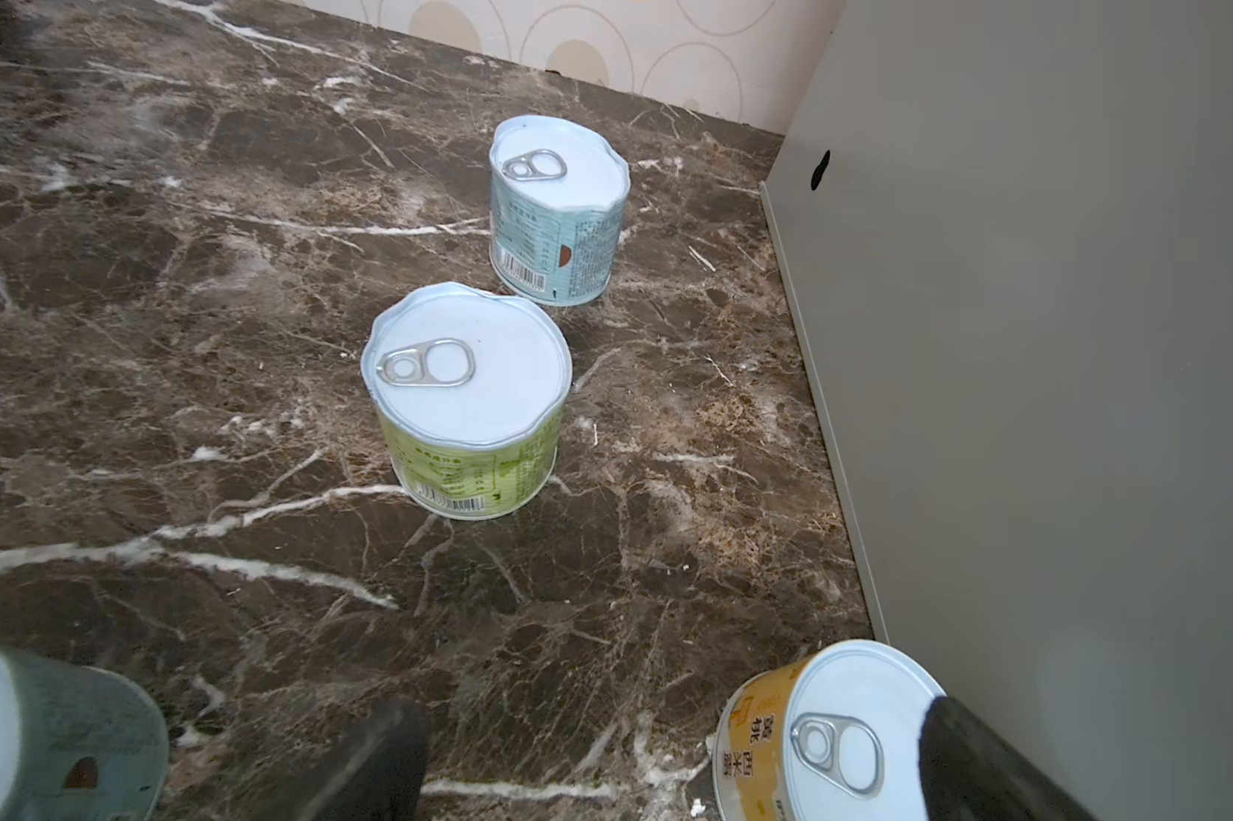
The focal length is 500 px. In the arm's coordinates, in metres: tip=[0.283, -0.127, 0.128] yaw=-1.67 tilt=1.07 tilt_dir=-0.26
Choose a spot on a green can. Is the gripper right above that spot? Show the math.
Green can: pixel (468, 409)
Where the gripper would land: (570, 768)
Error right in the image ≈ -0.057 m
Error up in the image ≈ 0.103 m
Image right, in the arm's axes = (cos(yaw), sin(yaw)) = (cos(-1.67), sin(-1.67)) = (-0.099, -0.995)
Image up, in the arm's axes = (-sin(yaw), cos(yaw)) = (0.995, -0.099)
Move = error right × image right + error up × image up = -0.057 × (-0.099, -0.995) + 0.103 × (0.995, -0.099) = (0.108, 0.047) m
Target = tip + move = (0.283, -0.127) + (0.108, 0.047) = (0.391, -0.080) m
Length of the move = √(0.108² + 0.047²) = 0.118 m
Lined up (within 0.02 m)? 0.118 ≥ 0.02, so no
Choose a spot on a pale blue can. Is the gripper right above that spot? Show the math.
Pale blue can: pixel (557, 216)
Where the gripper would land: (570, 768)
Error right in the image ≈ -0.039 m
Error up in the image ≈ 0.220 m
Image right, in the arm's axes = (cos(yaw), sin(yaw)) = (cos(-1.67), sin(-1.67)) = (-0.099, -0.995)
Image up, in the arm's axes = (-sin(yaw), cos(yaw)) = (0.995, -0.099)
Move = error right × image right + error up × image up = -0.039 × (-0.099, -0.995) + 0.220 × (0.995, -0.099) = (0.223, 0.017) m
Target = tip + move = (0.283, -0.127) + (0.223, 0.017) = (0.506, -0.110) m
Length of the move = √(0.223² + 0.017²) = 0.224 m
Lined up (within 0.02 m)? 0.224 ≥ 0.02, so no
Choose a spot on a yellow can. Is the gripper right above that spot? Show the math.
Yellow can: pixel (818, 770)
Where the gripper would land: (570, 768)
Error right in the image ≈ 0.070 m
Error up in the image ≈ -0.003 m
Image right, in the arm's axes = (cos(yaw), sin(yaw)) = (cos(-1.67), sin(-1.67)) = (-0.099, -0.995)
Image up, in the arm's axes = (-sin(yaw), cos(yaw)) = (0.995, -0.099)
Move = error right × image right + error up × image up = 0.070 × (-0.099, -0.995) + (-0.003) × (0.995, -0.099) = (-0.010, -0.069) m
Target = tip + move = (0.283, -0.127) + (-0.010, -0.069) = (0.273, -0.196) m
Length of the move = √((-0.010)² + (-0.069)²) = 0.070 m
Lined up (within 0.02 m)? 0.070 ≥ 0.02, so no
